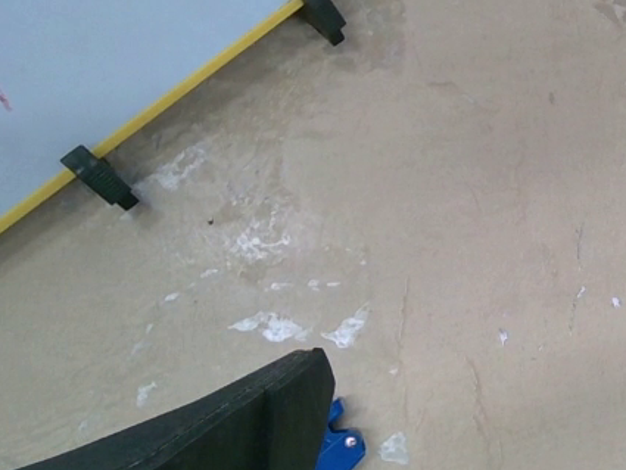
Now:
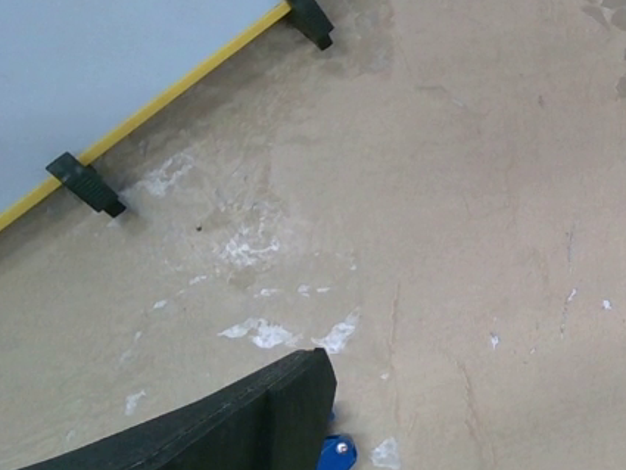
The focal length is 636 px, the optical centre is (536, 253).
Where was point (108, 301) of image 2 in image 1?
[120, 293]
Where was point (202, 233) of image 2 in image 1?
[214, 226]
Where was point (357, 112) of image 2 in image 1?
[368, 108]
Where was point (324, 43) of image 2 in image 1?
[336, 38]
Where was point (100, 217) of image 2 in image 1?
[113, 210]
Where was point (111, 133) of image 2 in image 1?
[125, 126]
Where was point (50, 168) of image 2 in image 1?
[65, 161]
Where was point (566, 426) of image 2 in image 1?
[574, 423]
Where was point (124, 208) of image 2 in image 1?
[137, 201]
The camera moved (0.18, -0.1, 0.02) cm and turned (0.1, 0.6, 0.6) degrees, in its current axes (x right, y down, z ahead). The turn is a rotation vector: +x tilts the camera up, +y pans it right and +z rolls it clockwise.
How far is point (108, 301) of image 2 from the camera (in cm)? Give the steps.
Match in image 1: (120, 293)
Lens distortion: too large to triangulate
Depth by eye ≈ 33.4 cm
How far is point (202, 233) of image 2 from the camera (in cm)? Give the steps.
Match in image 1: (214, 226)
Lens distortion: small
Without the rotation = (214, 226) rotated by (-0.1, -0.6, -0.6) degrees = (205, 230)
Shift in x = 205 - 202 = 3 px, too small to triangulate
Depth by eye ≈ 35.1 cm
